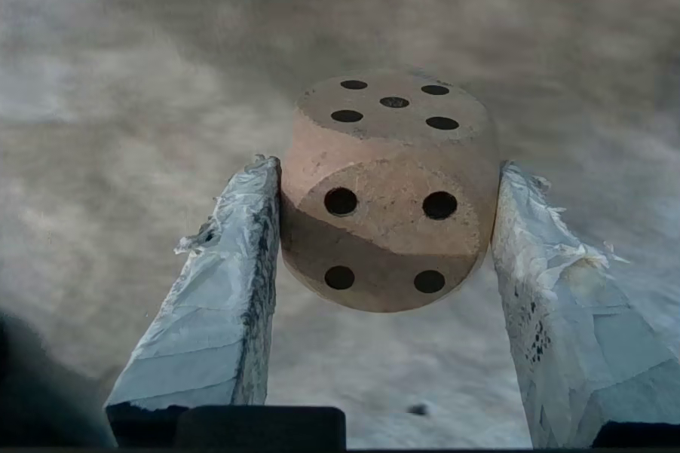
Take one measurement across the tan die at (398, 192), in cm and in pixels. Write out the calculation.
Actual span ≈ 5.7 cm
Edges: (281, 185), (495, 199)
Span in pixels = √((495 - 281)² + (199 - 185)²) = 214 px
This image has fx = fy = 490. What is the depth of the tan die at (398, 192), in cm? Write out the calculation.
Distance from the camera = focal length · actual span / span in pixels = 490 · 5.7 / 214 = 13.1 cm
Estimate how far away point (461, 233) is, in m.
0.127
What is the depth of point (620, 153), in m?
0.206
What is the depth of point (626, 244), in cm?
22.5
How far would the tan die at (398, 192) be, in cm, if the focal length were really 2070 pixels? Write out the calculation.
Distance from the camera = focal length · actual span / span in pixels = 2070 · 5.7 / 214 = 55.1 cm
